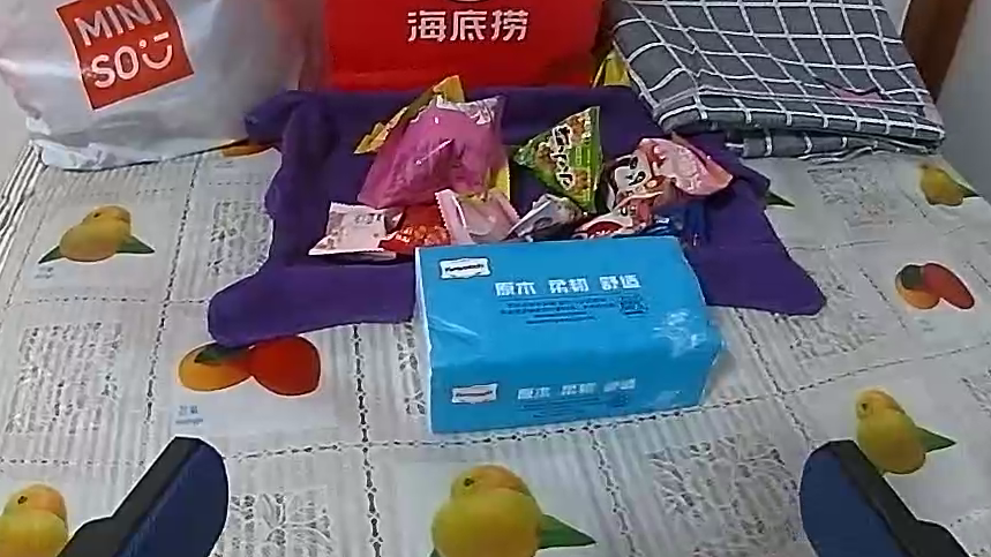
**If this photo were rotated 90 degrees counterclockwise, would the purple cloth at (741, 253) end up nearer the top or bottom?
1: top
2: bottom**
1

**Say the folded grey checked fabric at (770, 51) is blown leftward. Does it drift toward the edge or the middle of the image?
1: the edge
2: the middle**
2

